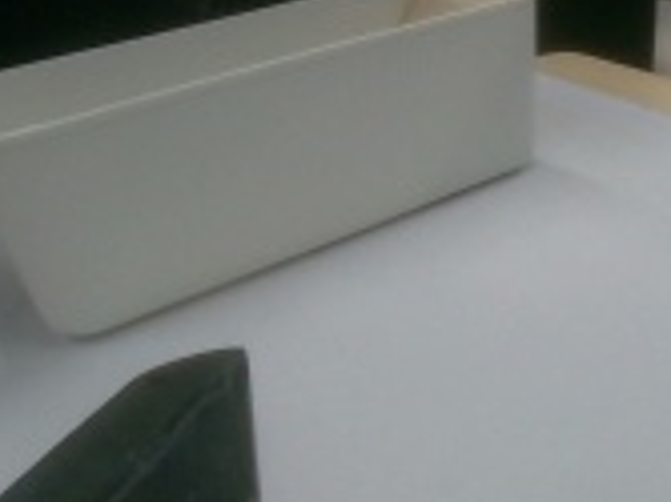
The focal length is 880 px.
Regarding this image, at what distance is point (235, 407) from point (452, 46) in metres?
0.360

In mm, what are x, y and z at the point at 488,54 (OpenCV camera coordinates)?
(77, -97, 437)

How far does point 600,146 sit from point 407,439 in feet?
0.862

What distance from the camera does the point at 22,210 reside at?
0.374 meters

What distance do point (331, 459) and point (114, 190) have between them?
150 mm

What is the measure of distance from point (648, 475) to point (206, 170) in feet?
0.741

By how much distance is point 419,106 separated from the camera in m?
0.429

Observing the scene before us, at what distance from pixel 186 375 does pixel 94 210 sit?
0.301 metres

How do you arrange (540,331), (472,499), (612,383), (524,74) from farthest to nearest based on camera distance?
(524,74)
(540,331)
(612,383)
(472,499)

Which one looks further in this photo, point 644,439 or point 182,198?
point 182,198

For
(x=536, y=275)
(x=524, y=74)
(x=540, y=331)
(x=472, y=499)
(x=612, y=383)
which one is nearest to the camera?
(x=472, y=499)

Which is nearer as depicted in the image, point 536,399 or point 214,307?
point 536,399

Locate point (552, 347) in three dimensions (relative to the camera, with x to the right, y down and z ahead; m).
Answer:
(0.085, 0.038, 0.335)

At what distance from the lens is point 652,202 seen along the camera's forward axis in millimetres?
424

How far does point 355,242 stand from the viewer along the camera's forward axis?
43.8cm

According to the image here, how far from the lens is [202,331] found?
391mm

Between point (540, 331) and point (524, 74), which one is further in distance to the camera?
point (524, 74)

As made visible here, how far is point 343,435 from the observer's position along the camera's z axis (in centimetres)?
31.2

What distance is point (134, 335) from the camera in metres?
0.399

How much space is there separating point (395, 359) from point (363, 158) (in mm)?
117

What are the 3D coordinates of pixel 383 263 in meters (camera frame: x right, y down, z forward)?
(0.024, 0.006, 0.417)

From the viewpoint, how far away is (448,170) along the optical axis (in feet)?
1.482

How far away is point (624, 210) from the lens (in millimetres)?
423
